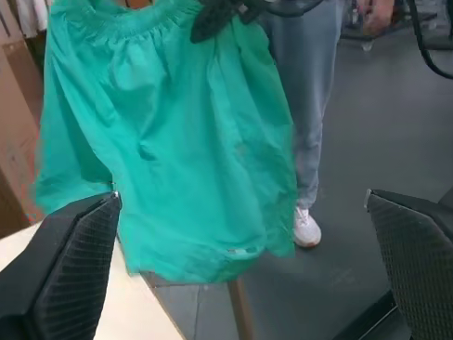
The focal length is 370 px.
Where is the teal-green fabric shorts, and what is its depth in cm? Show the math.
Location: (168, 131)
Edges: (154, 2), (171, 282)
Apparent size = √((171 − 154)² + (282 − 2)²) = 281 px
Actual size ≈ 30.0 cm
Distance = focal length × actual size / apparent size = 370 × 30.0 / 281 = 39.5 cm
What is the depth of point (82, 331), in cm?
7.4
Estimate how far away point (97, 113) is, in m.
0.411
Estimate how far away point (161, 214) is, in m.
0.400
